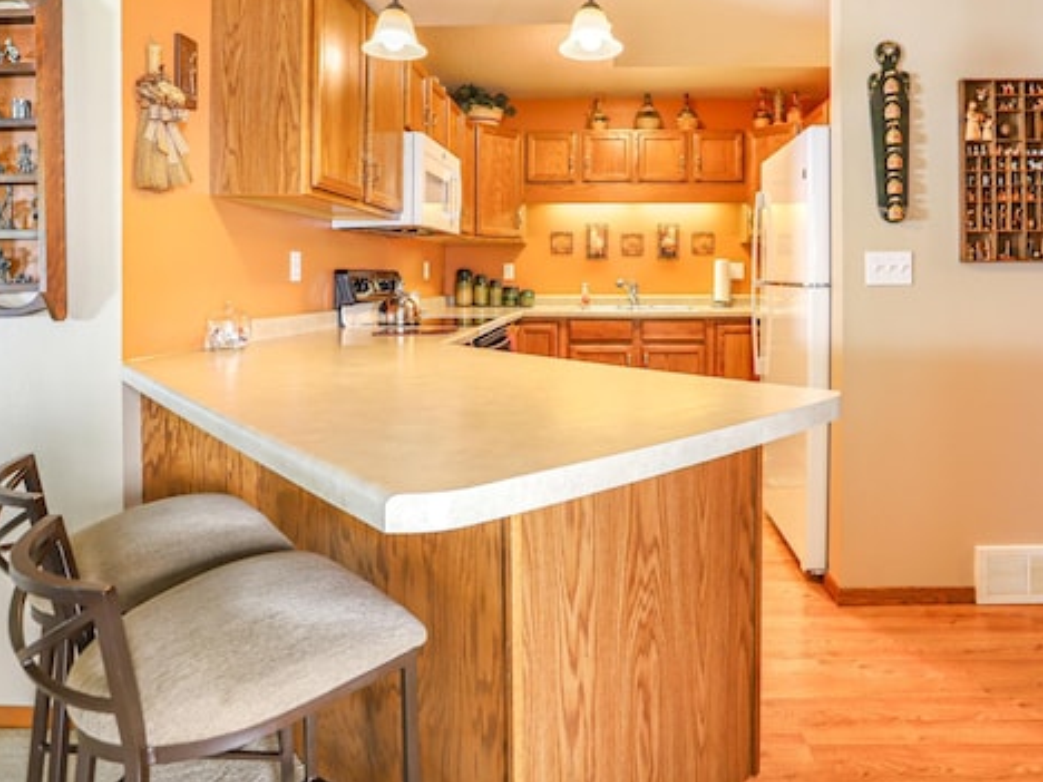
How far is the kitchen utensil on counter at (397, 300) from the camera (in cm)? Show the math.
Edges: (398, 280), (398, 325)
Real size: about 19.9 cm
Size in pixels = 325 - 280 = 45 px
Focal length: about 740 px
Distance from the camera = focal length * real size / size in pixels = 740 * 19.9 / 45 = 327.2 cm
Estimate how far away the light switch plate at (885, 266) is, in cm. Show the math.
Edges: (864, 268), (913, 268)
Real size: about 17.3 cm
Size in pixels = 913 - 864 = 49 px
Distance from the camera = focal length * real size / size in pixels = 740 * 17.3 / 49 = 261.3 cm
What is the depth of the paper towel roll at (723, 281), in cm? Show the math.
Edges: (722, 258), (721, 305)
Real size: about 31.6 cm
Size in pixels = sqrt((722 - 721)^2 + (305 - 258)^2) = 47 px
Distance from the camera = focal length * real size / size in pixels = 740 * 31.6 / 47 = 497.5 cm
